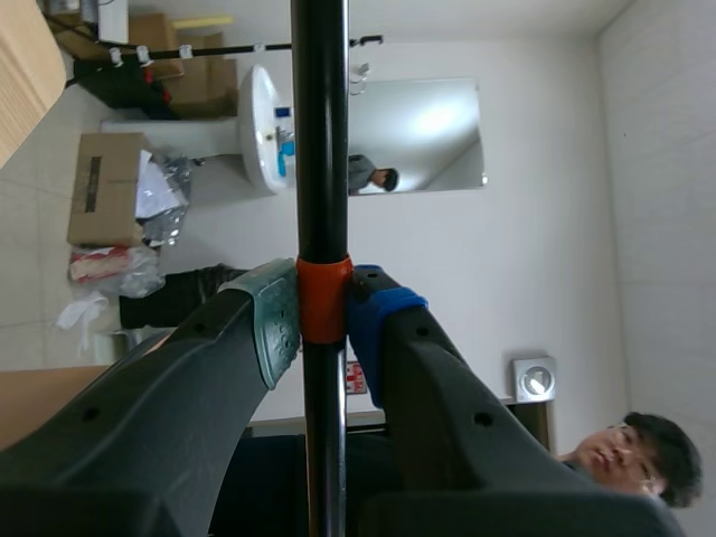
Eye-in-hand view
> How far does the camera sit from pixel column 275, row 184? In m, please. Tell me briefly.
About 2.2m from the camera.
> Next, the distance between pixel column 208, row 88 and pixel column 355, row 104. In m, please. Tell me briefly.
About 0.8m apart.
> Please compute the straight-line distance between pixel column 564, row 35 and pixel column 275, row 184. In m, please. Tell me briefly.
roughly 1.8m
> Say which is more distant from the camera: pixel column 663, row 223 or pixel column 589, row 144. Tell me briefly.
Pixel column 589, row 144, I'd say.
